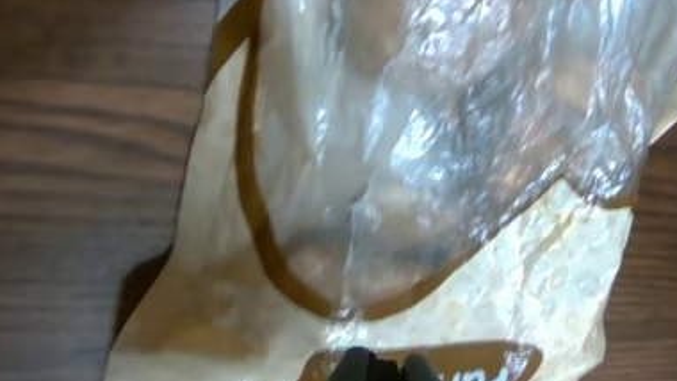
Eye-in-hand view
<question>How far is the spot at pixel [91, 45] from me, looking through this camera in cm?</question>
<answer>Approximately 13.1 centimeters.</answer>
<question>how far apart the spot at pixel [91, 45] and the spot at pixel [79, 339]
Give it in cm.</question>
<answer>Approximately 7.8 centimeters.</answer>
<question>Given 29 centimeters, is the spot at pixel [264, 356] nearer the camera than that?</question>
<answer>Yep.</answer>
<question>What is the Euclidean distance between the spot at pixel [645, 61] and the spot at pixel [264, 356] in cm?</question>
<answer>Approximately 11.6 centimeters.</answer>
<question>Less than 20 centimeters between the lens and the spot at pixel [253, 18]?</question>
<answer>Yep.</answer>
<question>The spot at pixel [645, 61] further away than the spot at pixel [79, 339]?</question>
<answer>Nope.</answer>
<question>Depth of the spot at pixel [250, 349] from the viewer in cm?</question>
<answer>Approximately 14.0 centimeters.</answer>
<question>What's the distance from my viewpoint to the spot at pixel [298, 278] in cm?</question>
<answer>Approximately 13.5 centimeters.</answer>
